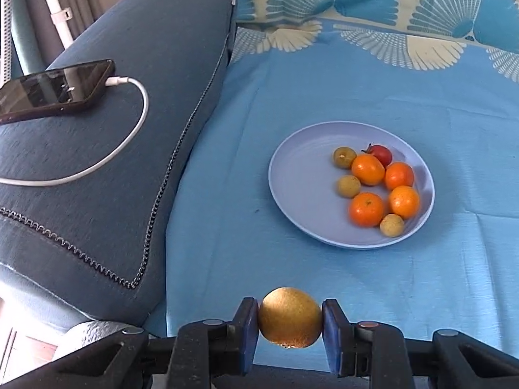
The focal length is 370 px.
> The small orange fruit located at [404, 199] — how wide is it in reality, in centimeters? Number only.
3.7
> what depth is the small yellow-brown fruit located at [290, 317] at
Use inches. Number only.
5.2
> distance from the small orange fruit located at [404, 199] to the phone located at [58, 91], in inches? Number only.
15.2
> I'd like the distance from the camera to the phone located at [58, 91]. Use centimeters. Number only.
29.4
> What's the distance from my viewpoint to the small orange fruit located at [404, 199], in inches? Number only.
15.4
